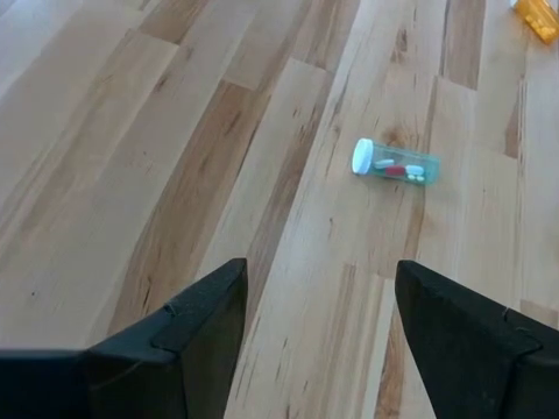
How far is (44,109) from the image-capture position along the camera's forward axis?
0.909 feet

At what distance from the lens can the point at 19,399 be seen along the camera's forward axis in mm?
36

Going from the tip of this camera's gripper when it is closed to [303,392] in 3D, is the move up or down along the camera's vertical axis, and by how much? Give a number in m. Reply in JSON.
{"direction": "down", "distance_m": 0.090}

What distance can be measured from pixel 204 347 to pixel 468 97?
35.7 centimetres

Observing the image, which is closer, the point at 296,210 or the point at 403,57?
the point at 296,210

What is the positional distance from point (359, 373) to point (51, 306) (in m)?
0.19

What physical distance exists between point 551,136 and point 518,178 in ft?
0.22

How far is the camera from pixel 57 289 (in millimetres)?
230

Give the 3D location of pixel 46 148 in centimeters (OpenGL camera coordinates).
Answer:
(-16.1, 4.2, -26.6)

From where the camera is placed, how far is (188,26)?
32.8 centimetres

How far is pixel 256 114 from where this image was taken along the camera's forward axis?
0.987 ft

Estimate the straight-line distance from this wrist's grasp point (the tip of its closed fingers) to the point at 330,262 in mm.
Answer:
154

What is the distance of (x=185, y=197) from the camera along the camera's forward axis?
26.5cm

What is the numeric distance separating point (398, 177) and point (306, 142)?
7.7 centimetres

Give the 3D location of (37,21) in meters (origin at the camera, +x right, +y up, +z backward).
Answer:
(-0.193, 0.151, -0.308)

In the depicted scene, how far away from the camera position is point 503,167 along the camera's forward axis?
315mm

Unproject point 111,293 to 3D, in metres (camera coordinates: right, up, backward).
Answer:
(-0.103, -0.052, -0.233)

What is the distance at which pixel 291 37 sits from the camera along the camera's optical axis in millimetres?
340

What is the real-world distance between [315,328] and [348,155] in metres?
0.14

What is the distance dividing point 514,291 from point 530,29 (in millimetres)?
303

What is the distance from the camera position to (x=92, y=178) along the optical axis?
0.857 ft

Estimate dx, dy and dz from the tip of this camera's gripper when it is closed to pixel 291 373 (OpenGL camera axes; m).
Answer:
(-0.007, -0.080, -0.120)

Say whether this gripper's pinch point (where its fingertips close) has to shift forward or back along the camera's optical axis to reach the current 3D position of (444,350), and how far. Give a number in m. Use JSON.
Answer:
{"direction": "back", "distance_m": 0.029}

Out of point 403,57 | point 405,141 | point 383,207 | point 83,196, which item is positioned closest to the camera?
point 83,196

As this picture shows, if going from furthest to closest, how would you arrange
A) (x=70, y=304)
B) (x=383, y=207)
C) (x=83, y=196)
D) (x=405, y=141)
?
(x=405, y=141) → (x=383, y=207) → (x=83, y=196) → (x=70, y=304)

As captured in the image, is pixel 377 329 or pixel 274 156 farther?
pixel 274 156

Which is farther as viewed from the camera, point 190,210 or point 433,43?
point 433,43
